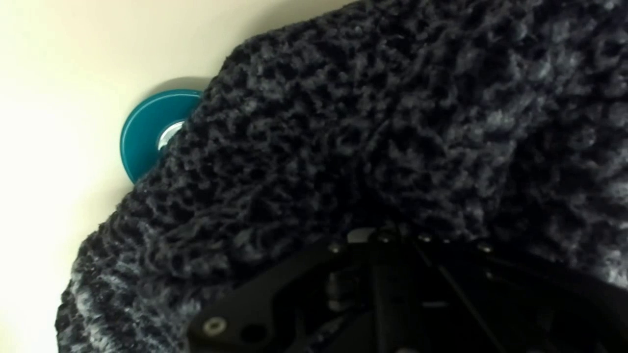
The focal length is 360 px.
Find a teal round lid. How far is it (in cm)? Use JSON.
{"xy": [146, 139], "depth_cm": 25.5}
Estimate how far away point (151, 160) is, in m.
0.261
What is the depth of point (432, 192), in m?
0.127
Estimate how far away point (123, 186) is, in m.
0.276
